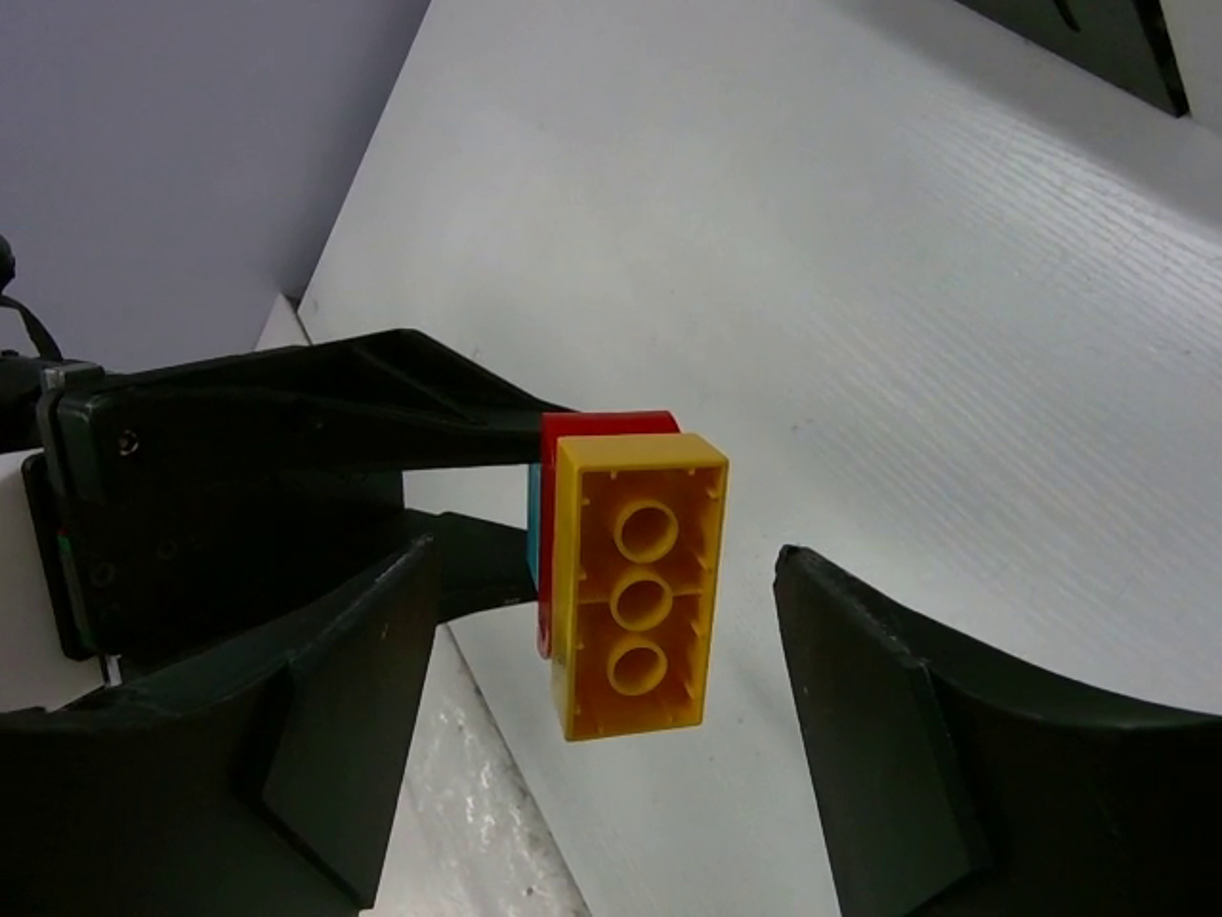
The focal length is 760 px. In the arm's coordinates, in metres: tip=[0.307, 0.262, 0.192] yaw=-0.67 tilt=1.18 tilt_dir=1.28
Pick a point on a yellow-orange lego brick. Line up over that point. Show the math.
Yellow-orange lego brick: pixel (638, 497)
Spot straight below the gripper: (608, 560)
Error right in the picture ≈ 0.006 m
Error up in the picture ≈ 0.011 m
Picture right, in the arm's axes = (cos(yaw), sin(yaw)) = (cos(-0.67), sin(-0.67)) = (0.784, -0.621)
Picture up, in the arm's axes = (-sin(yaw), cos(yaw)) = (0.621, 0.784)
Move = error right × picture right + error up × picture up = 0.006 × (0.784, -0.621) + 0.011 × (0.621, 0.784) = (0.012, 0.005) m
New position = tip + move = (0.307, 0.262) + (0.012, 0.005) = (0.319, 0.267) m
Distance to move = √(0.012² + 0.005²) = 0.013 m
Lined up before the move (within 0.02 m)? 0.013 < 0.02, so yes
